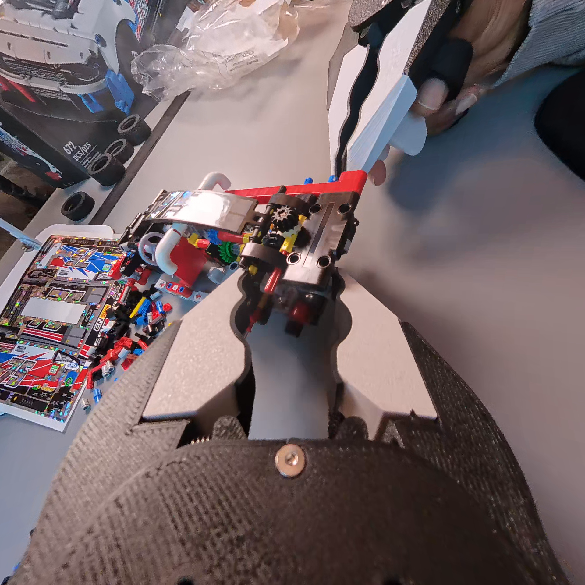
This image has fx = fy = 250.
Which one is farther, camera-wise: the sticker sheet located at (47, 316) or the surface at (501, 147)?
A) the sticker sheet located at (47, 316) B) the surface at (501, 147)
A
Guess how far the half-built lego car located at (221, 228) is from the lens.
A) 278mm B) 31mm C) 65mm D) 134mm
D
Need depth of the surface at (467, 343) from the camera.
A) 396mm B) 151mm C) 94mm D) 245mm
B
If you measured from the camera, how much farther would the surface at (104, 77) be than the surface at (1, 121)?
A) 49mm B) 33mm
A
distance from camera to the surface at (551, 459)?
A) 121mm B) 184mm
A
